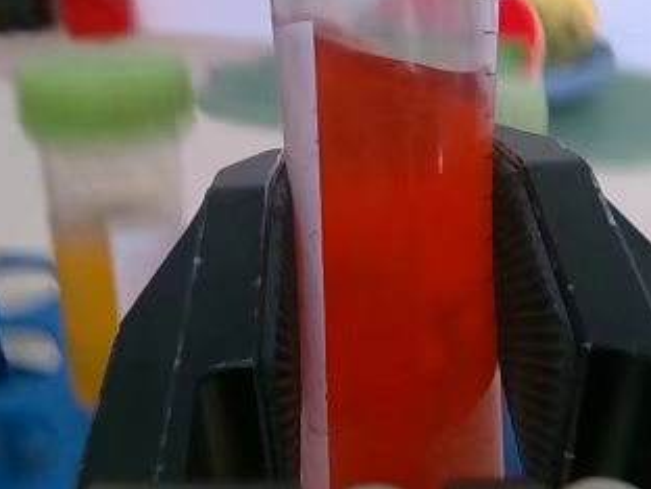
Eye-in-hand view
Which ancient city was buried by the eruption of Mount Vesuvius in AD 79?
Pompeii
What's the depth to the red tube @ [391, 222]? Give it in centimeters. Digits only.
8.8
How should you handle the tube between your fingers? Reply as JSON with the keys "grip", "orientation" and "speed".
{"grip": "firm but gentle", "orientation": "upright", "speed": "slow and smooth"}
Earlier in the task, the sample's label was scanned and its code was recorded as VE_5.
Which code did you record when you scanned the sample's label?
The recorded code was VE_5.
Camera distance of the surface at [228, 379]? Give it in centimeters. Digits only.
6.7
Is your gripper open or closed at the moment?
It is closed around a clear tube.
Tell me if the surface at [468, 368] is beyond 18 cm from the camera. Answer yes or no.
No.
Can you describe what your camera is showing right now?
My black gripper is around a clear tube of red-orange liquid, with a green-capped container and other colourful items blurred on a pale surface behind it.
